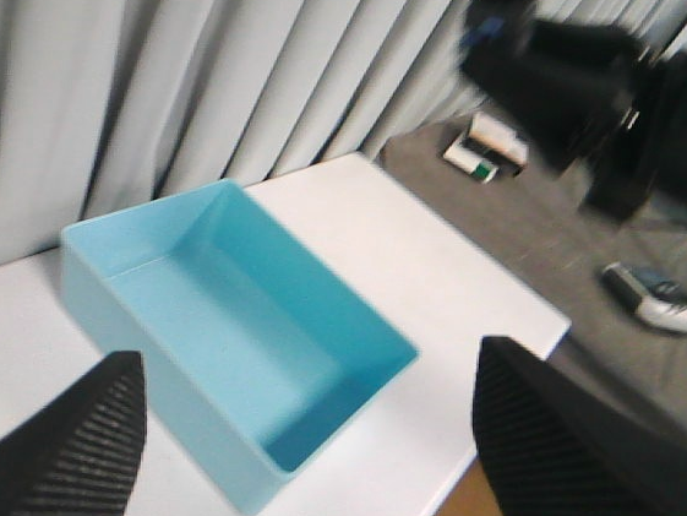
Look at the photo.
Of the spot at pixel (516, 329) and the spot at pixel (593, 266), which lies nearer to the camera?
(A) the spot at pixel (516, 329)
(B) the spot at pixel (593, 266)

A

Camera-to-spot at pixel (426, 151) range?
(A) 133.7 cm
(B) 79.3 cm

A

Between the spot at pixel (1, 510) and the spot at pixel (435, 169), which is nearer the lens?
(A) the spot at pixel (435, 169)
(B) the spot at pixel (1, 510)

B

Tell me the distance from the viewpoint to the spot at pixel (61, 90).
(A) 24.8 cm
(B) 50.3 cm

B

